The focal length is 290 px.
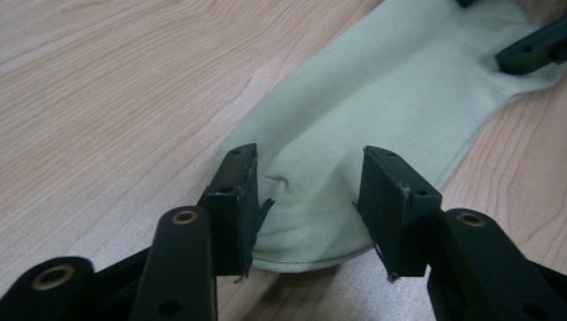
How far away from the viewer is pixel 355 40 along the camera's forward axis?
13.2 centimetres

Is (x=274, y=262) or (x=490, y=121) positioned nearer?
(x=274, y=262)

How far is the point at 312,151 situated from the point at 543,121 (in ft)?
0.41

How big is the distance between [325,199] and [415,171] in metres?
0.03

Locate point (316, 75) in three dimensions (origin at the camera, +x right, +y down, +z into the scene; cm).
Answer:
(1.4, -3.5, 11.9)

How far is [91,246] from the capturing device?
0.323ft

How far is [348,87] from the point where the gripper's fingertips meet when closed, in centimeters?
4.2

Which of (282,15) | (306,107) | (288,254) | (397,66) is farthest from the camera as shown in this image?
(282,15)

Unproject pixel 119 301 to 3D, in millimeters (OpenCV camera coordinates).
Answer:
(-33, 29, 59)

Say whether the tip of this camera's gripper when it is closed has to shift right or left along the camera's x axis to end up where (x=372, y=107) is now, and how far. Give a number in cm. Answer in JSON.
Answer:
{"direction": "right", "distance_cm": 2.6}

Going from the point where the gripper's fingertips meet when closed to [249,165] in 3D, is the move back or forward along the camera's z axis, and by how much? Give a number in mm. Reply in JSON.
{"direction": "back", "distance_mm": 28}

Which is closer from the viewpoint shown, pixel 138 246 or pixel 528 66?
pixel 138 246

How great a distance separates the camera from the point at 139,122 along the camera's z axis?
4.77 inches

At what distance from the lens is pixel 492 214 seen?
116 millimetres

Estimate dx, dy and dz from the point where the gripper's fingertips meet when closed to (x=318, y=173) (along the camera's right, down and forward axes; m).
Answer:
(0.002, -0.002, -0.012)

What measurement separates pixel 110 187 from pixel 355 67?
11.0 centimetres

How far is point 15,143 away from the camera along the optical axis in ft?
0.37

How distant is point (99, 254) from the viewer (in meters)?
0.10

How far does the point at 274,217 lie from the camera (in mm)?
93

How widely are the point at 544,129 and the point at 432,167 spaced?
3.14 inches

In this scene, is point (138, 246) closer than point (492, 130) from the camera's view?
Yes

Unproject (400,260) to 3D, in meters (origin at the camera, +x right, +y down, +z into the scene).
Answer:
(0.030, 0.025, 0.072)

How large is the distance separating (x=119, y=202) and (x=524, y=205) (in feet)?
0.53

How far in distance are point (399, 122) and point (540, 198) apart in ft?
0.23

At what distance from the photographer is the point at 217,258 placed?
71 millimetres

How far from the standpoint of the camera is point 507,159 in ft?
0.42

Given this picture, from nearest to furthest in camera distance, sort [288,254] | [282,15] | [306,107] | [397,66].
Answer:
[288,254], [306,107], [397,66], [282,15]
